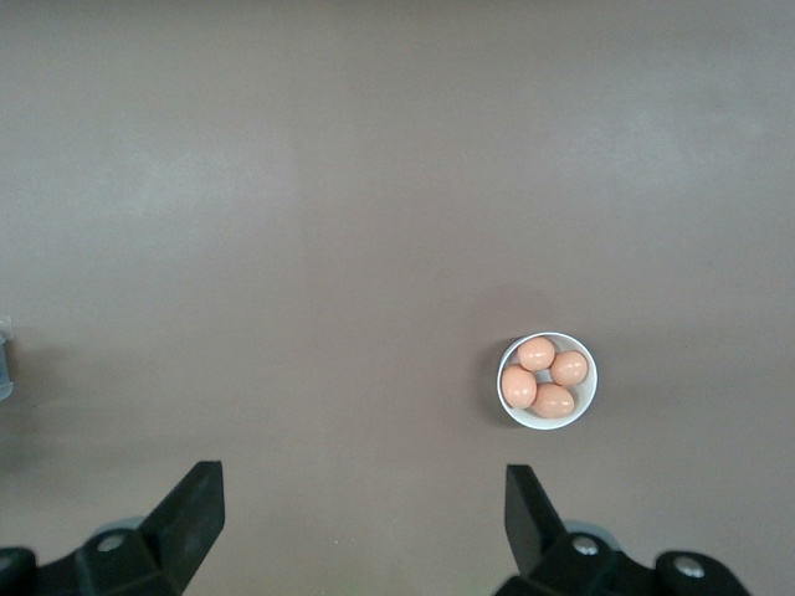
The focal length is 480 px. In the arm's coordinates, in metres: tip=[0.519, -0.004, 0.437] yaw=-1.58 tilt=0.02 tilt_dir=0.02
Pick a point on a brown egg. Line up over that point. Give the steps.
Brown egg: pixel (517, 384)
Spot straight below the gripper: (388, 312)
Error right in the image ≈ 0.151 m
Error up in the image ≈ -0.082 m
Image right, in the arm's axes = (cos(yaw), sin(yaw)) = (cos(-1.58), sin(-1.58)) = (-0.009, -1.000)
Image up, in the arm's axes = (-sin(yaw), cos(yaw)) = (1.000, -0.009)
Move = error right × image right + error up × image up = 0.151 × (-0.009, -1.000) + (-0.082) × (1.000, -0.009) = (-0.083, -0.150) m
Target = tip + move = (0.519, -0.004) + (-0.083, -0.150) = (0.436, -0.154) m
Length of the move = √((-0.083)² + (-0.150)²) = 0.171 m
Lined up before the move (within 0.02 m)? 0.171 ≥ 0.02, so no
